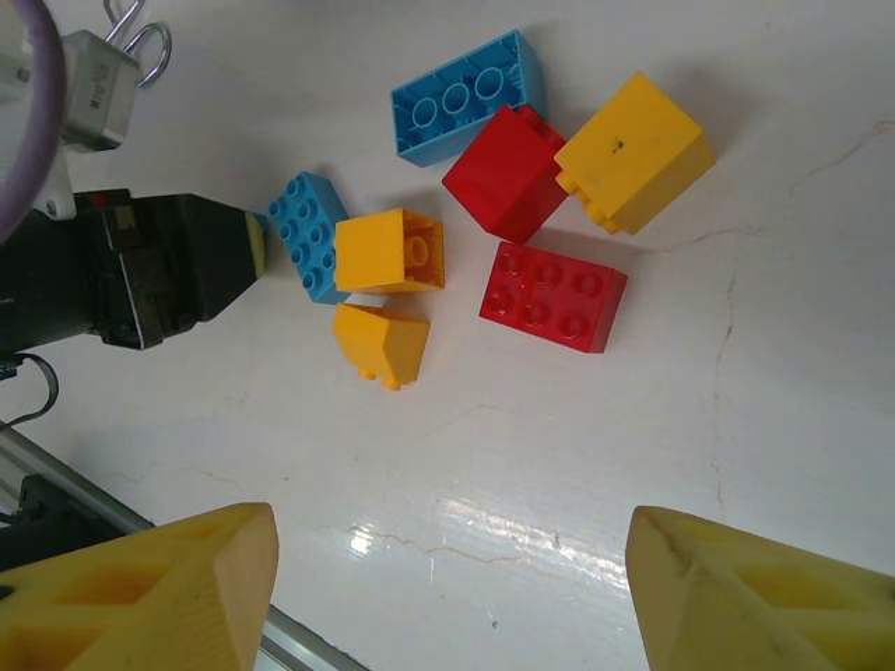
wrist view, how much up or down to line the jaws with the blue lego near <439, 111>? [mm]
53mm up

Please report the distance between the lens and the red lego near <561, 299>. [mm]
about 204mm

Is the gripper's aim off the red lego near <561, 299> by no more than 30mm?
no

